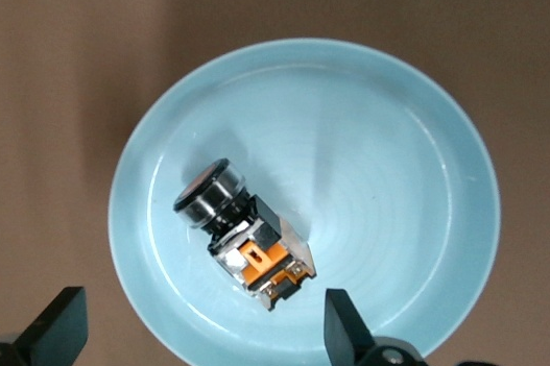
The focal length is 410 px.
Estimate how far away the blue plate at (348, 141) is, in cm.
19.5
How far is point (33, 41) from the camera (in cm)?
20.0
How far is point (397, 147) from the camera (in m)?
0.195
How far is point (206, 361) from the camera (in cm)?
21.9
